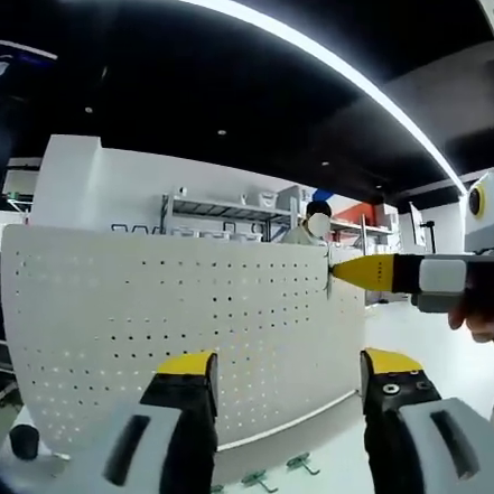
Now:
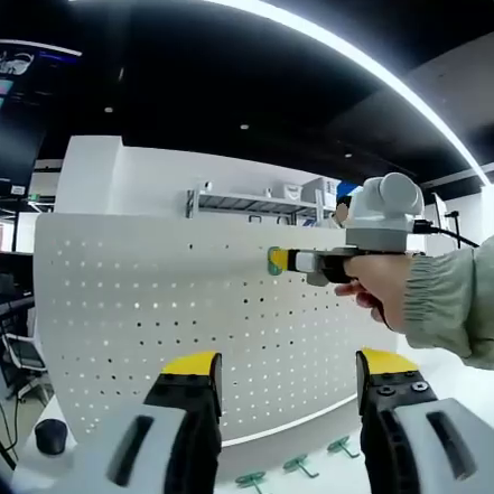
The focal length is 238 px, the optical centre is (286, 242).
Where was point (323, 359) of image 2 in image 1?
[294, 371]
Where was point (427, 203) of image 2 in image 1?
[402, 212]
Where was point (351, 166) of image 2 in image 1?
[326, 174]
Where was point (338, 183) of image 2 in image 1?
[314, 191]
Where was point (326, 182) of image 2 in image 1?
[301, 189]
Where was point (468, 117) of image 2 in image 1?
[448, 127]
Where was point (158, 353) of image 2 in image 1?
[132, 366]
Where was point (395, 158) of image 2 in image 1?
[372, 167]
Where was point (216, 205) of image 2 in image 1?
[191, 211]
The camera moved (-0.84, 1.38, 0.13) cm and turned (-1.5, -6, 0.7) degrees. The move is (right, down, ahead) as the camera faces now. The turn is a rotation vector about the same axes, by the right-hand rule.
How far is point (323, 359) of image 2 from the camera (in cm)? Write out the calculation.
Same point in image 1: (294, 371)
Lens distortion: too large to triangulate
Estimated depth ~ 39.5 cm
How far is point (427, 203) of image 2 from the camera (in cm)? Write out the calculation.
Same point in image 1: (402, 212)
Lens distortion: too large to triangulate
Estimated depth ~ 479.0 cm
